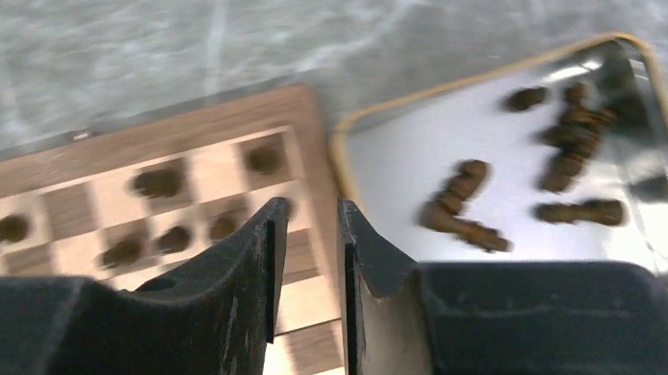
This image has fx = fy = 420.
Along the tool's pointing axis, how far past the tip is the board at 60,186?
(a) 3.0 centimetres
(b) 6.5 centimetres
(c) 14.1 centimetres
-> b
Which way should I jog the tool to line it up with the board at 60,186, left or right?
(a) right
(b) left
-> b
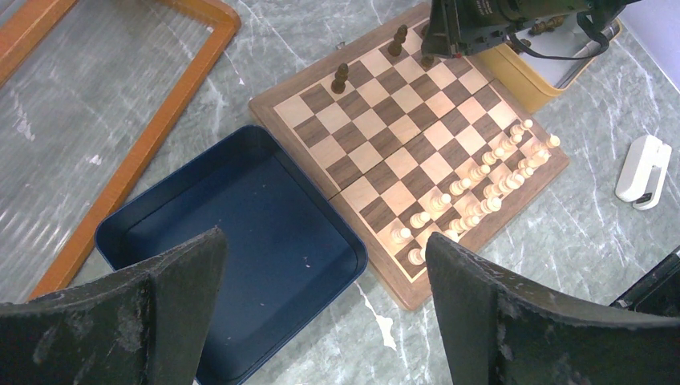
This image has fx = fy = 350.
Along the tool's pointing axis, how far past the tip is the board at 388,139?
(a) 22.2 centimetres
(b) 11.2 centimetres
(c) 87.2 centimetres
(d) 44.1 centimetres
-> a
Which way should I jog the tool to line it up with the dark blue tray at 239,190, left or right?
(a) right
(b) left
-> b
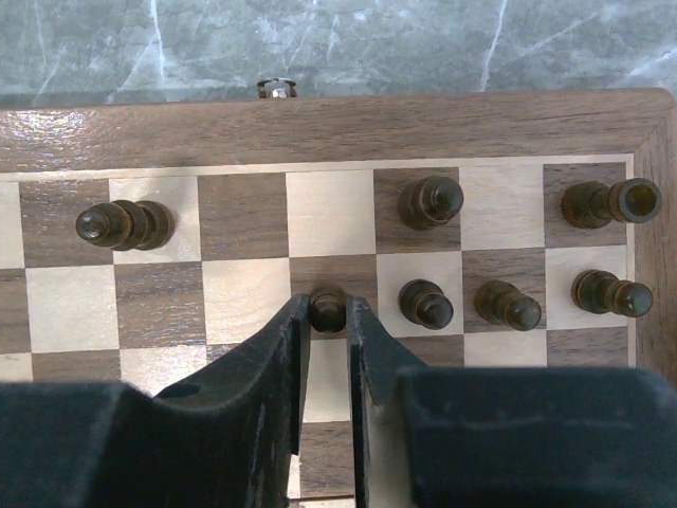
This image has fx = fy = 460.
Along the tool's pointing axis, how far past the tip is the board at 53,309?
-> 0.5 centimetres
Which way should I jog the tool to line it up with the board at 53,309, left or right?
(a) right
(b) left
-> b
